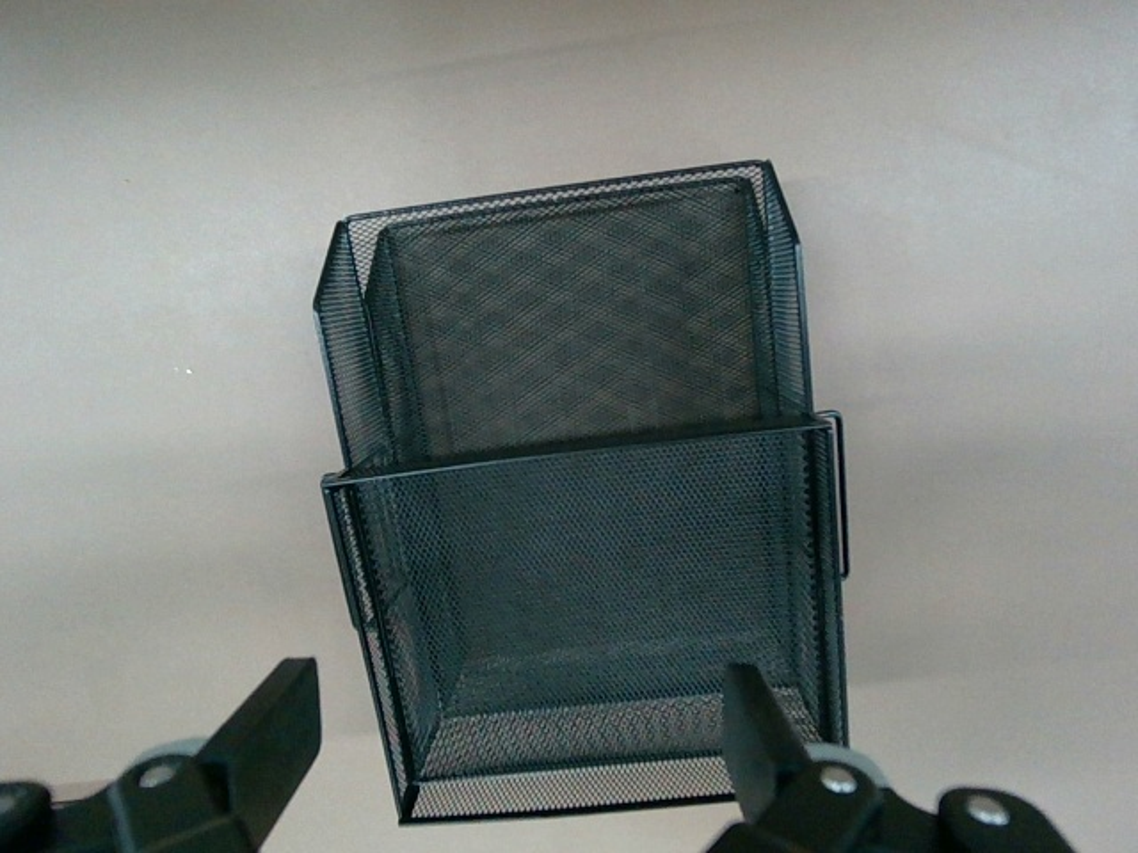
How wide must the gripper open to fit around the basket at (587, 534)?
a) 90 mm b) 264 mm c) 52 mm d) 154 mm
b) 264 mm
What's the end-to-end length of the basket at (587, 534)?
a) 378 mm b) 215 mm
a) 378 mm
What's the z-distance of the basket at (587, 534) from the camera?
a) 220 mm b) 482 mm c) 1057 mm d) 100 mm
b) 482 mm
